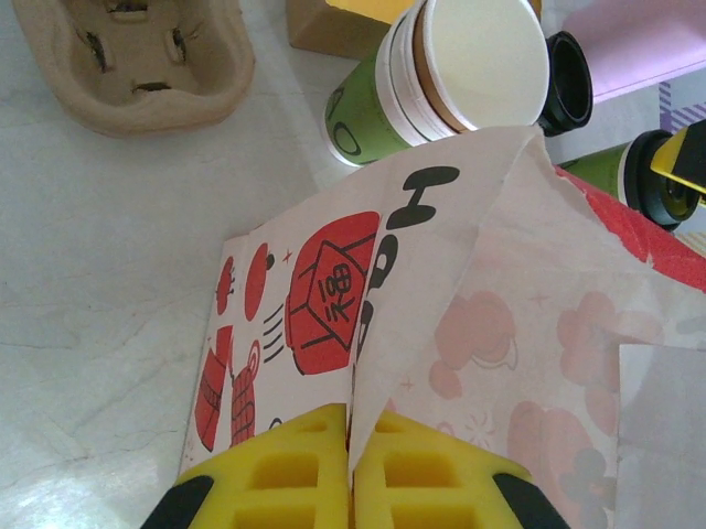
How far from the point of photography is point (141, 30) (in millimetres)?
254

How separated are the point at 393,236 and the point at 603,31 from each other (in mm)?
477

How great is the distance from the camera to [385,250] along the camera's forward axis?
0.092 m

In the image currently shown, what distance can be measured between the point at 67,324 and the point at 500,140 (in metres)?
0.266

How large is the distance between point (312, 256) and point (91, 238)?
0.185m

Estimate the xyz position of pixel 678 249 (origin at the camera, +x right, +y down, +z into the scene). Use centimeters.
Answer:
(8.7, -0.4, 11.2)

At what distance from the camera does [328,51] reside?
0.328 meters

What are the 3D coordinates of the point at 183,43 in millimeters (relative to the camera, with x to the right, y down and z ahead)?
(-100, -136, 262)

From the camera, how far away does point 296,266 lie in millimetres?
154

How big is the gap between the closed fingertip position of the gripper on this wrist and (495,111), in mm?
190

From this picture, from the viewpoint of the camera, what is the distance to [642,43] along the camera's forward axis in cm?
40.6

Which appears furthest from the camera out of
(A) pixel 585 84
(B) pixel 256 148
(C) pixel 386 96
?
(A) pixel 585 84

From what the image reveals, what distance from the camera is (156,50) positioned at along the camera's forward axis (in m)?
0.258

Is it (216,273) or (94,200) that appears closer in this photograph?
(94,200)

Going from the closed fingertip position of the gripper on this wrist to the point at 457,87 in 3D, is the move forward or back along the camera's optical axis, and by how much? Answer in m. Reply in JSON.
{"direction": "forward", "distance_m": 0.118}

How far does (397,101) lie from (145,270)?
7.29 inches

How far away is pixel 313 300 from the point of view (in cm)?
13.6

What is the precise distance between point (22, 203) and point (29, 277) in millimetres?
42

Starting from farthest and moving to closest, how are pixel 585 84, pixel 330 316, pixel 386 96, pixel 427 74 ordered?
pixel 585 84
pixel 386 96
pixel 427 74
pixel 330 316

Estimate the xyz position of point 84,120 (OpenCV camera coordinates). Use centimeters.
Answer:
(-13.1, -7.3, 21.4)

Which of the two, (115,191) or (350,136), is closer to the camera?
(115,191)

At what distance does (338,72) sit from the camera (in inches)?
13.34

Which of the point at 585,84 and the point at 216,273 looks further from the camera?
the point at 585,84

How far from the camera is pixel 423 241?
0.275 feet

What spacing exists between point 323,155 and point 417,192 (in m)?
0.252

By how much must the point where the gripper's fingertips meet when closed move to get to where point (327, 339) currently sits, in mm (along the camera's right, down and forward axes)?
(-6, -14, 30)

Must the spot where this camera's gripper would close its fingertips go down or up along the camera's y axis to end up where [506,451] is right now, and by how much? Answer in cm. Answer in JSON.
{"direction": "down", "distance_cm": 5.7}
